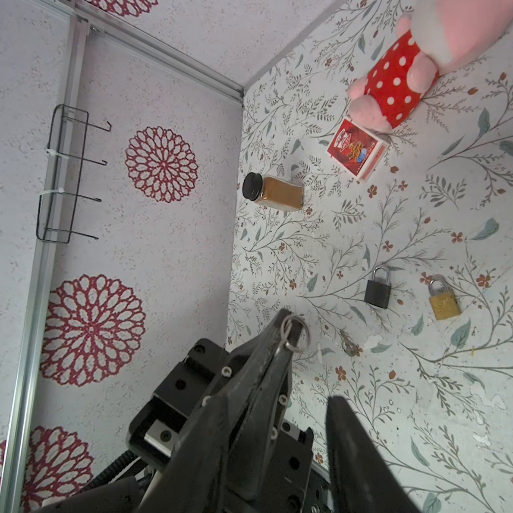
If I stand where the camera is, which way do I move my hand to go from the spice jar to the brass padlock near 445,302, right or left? right
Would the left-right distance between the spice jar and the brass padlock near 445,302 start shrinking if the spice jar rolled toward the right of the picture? yes
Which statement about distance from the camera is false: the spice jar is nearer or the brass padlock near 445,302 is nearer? the spice jar is nearer
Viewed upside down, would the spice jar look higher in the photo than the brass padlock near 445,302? no
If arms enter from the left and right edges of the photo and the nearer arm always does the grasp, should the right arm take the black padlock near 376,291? yes
